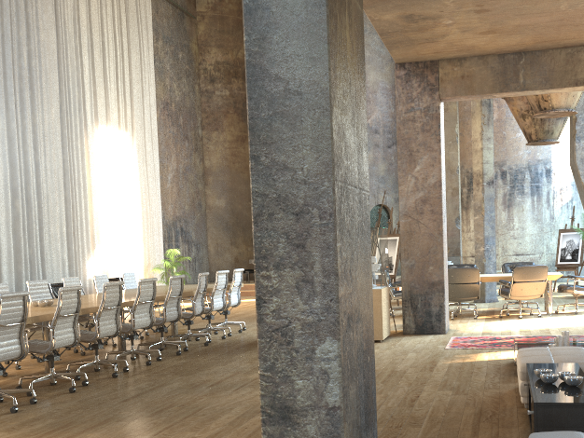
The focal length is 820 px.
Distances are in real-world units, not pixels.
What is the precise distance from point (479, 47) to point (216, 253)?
1707cm

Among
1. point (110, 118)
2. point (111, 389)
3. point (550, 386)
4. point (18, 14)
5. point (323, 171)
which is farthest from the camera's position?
point (110, 118)

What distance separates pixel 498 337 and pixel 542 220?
1439 cm

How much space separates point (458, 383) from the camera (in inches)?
292

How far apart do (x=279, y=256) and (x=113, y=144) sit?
17.0 m

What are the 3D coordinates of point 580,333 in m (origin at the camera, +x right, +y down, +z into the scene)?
(3.94, 1.55, 11.03)

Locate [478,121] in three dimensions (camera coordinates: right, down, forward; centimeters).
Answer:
(392, -203, 1755)

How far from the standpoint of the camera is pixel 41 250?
17004mm

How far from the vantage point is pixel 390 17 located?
374 inches

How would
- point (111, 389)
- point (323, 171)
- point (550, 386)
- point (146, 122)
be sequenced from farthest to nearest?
point (146, 122) → point (111, 389) → point (550, 386) → point (323, 171)

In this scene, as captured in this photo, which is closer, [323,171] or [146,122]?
[323,171]

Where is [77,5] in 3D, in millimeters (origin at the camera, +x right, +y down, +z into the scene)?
(-4847, -4802, 19348)

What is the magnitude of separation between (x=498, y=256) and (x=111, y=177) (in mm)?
11554

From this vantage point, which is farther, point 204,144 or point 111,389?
point 204,144

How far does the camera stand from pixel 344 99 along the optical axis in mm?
4563

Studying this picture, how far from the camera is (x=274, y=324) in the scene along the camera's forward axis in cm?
425

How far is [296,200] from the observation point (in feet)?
13.9

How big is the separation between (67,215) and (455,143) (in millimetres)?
8705

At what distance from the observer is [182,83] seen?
2570 centimetres

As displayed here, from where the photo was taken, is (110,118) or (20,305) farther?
(110,118)

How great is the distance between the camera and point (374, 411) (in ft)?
16.8

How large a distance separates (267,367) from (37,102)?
1441 centimetres

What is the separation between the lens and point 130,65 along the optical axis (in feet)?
71.3
